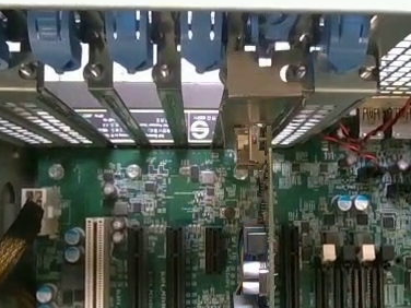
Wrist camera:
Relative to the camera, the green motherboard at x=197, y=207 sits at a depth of 23.5cm.
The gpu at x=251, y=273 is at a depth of 13.4cm.
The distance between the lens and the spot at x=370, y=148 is 23.8cm.
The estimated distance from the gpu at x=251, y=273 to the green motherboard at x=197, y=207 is 10.3cm.
